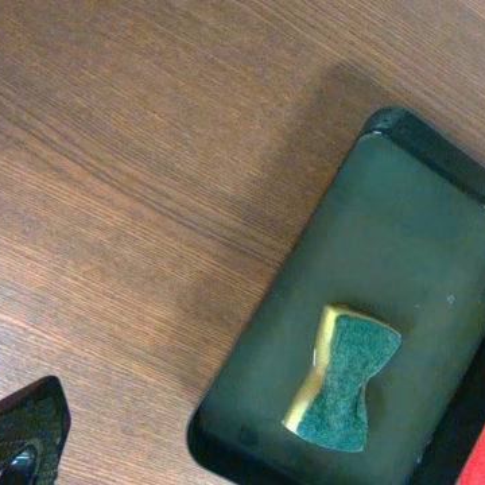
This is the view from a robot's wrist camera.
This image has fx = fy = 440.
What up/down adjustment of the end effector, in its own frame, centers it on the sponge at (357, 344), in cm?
12.2 cm down.
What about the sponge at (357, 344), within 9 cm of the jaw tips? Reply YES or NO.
NO.
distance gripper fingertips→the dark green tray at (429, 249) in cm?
About 27.4 cm.
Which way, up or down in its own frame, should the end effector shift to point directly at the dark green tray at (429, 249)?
Down.
